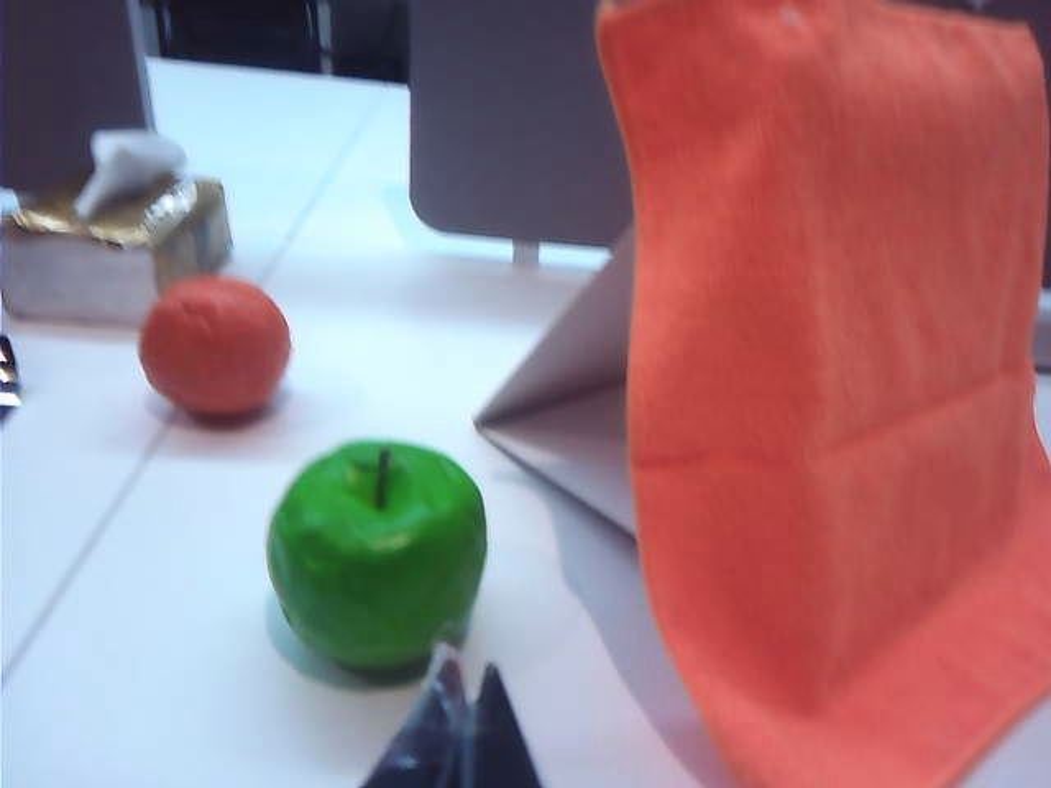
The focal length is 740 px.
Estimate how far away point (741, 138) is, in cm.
23.1
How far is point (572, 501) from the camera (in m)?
0.380
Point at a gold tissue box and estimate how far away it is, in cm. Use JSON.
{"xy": [100, 270], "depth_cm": 45.6}
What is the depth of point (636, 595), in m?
0.331
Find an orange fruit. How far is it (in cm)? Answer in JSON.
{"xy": [214, 343], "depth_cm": 36.8}
